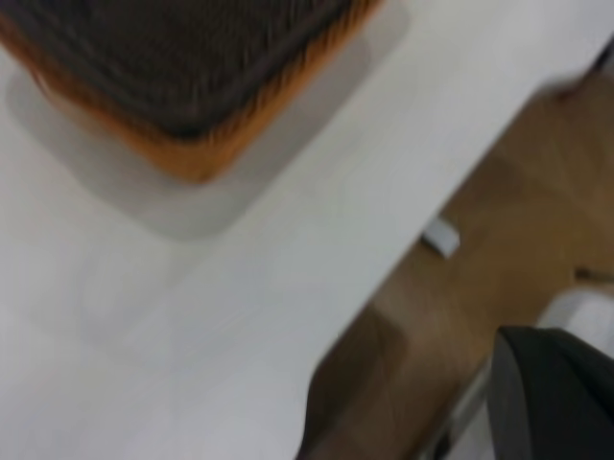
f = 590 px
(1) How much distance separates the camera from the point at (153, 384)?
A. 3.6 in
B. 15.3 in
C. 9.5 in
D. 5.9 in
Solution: B.
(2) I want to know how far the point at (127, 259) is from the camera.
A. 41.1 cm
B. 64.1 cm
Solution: A.
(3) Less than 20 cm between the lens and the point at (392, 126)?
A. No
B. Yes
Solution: A.
